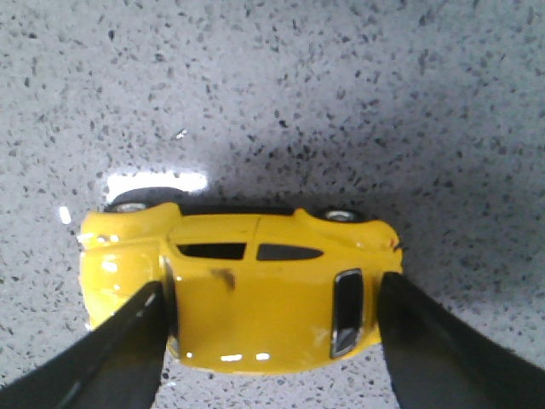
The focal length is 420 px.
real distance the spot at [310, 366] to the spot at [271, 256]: 3.0 centimeters
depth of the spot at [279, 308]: 10.8 centimeters
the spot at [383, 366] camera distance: 15.6 centimeters
